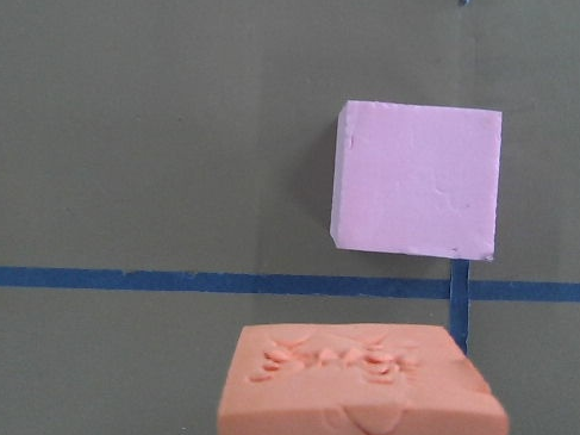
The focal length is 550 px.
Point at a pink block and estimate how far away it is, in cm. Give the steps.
Location: (416, 166)
Edge pixels: (411, 254), (421, 106)
Size in pixels = sqrt((421 - 411)^2 + (254 - 106)^2) = 148 px
True size: about 5.8 cm
Distance = focal length * true size / size in pixels = 550 * 5.8 / 148 = 21.6 cm
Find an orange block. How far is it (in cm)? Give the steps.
Location: (307, 385)
Edge pixels: (225, 384), (486, 384)
Size in pixels = 486 - 225 = 261 px
True size: about 6.0 cm
Distance = focal length * true size / size in pixels = 550 * 6.0 / 261 = 12.6 cm
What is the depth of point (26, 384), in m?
0.268
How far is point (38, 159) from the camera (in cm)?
27.2
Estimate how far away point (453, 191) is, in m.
0.217
